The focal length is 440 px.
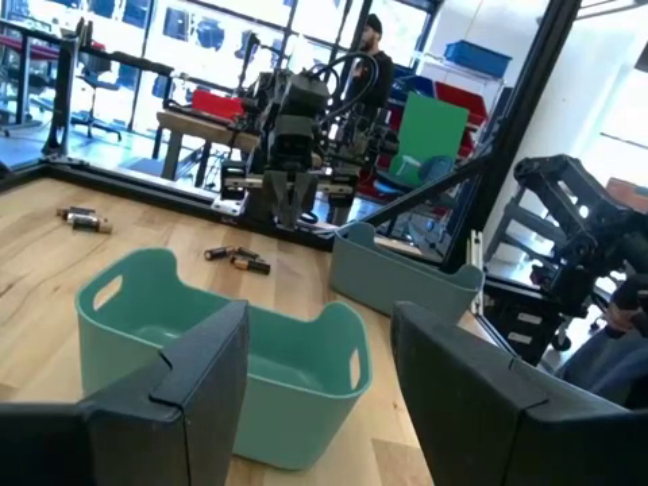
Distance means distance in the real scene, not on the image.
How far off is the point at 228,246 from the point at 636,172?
152.92 inches

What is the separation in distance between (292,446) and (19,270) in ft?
1.047

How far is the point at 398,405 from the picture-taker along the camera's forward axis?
40.5 centimetres

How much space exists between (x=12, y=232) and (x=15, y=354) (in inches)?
8.72

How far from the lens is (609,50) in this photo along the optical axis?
336.3cm

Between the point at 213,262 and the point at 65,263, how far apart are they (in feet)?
0.586

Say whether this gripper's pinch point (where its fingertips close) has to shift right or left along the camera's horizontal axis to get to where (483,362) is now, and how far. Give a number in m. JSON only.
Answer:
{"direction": "right", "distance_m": 0.026}

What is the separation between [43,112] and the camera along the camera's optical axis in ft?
10.768

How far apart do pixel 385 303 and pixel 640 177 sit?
149.27 inches

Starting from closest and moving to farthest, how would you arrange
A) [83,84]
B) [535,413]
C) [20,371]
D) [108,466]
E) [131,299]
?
[108,466] → [535,413] → [20,371] → [131,299] → [83,84]

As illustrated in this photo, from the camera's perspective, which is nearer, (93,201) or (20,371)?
(20,371)

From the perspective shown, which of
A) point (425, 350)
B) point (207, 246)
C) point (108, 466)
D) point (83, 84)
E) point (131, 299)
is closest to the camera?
point (108, 466)

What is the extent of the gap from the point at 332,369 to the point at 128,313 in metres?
0.171

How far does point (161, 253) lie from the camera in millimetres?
353

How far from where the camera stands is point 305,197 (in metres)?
0.549

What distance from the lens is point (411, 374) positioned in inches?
3.70

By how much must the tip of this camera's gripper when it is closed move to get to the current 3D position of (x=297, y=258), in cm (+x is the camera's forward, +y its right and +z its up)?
(55.2, -4.2, -0.3)

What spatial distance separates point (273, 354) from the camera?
371 millimetres

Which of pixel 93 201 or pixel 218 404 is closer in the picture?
pixel 218 404

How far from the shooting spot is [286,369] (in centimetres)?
37.1

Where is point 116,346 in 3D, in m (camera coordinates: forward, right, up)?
(0.234, -0.116, -0.058)

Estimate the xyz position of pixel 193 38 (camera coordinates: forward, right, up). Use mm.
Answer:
(3002, -922, 1439)

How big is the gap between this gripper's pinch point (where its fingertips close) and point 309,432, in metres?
0.185

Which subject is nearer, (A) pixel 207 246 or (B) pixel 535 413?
(B) pixel 535 413

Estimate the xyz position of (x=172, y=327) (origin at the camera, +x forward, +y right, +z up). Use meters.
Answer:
(0.368, -0.133, -0.073)

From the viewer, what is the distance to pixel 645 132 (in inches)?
137.16

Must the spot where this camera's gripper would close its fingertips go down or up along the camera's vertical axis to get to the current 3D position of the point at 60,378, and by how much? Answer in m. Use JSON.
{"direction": "down", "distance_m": 0.077}
